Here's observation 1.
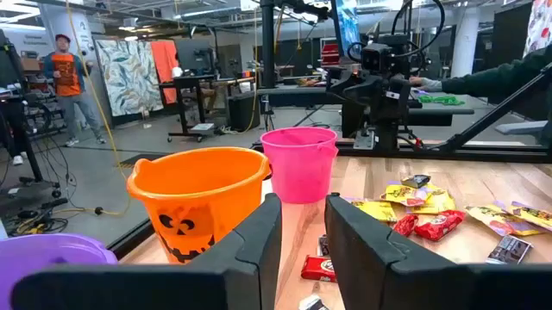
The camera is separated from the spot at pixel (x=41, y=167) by 3.35 metres.
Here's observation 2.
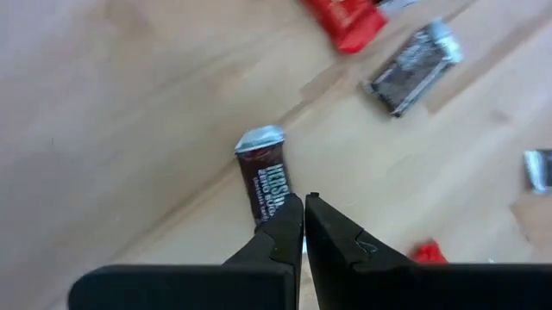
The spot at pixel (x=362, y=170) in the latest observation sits 0.18 metres from the camera.
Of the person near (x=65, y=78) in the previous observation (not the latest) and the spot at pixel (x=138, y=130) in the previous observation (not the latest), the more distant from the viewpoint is the spot at pixel (x=138, y=130) in the previous observation (not the latest).
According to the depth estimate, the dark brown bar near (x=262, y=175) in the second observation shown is 0.16 metres from the camera.
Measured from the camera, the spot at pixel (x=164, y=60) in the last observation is 0.15 metres away.
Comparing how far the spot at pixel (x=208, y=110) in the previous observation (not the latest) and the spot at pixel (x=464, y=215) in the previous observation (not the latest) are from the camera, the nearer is the spot at pixel (x=464, y=215) in the previous observation (not the latest).
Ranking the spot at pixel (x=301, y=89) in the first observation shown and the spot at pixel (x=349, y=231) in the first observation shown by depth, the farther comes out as the spot at pixel (x=301, y=89) in the first observation shown.
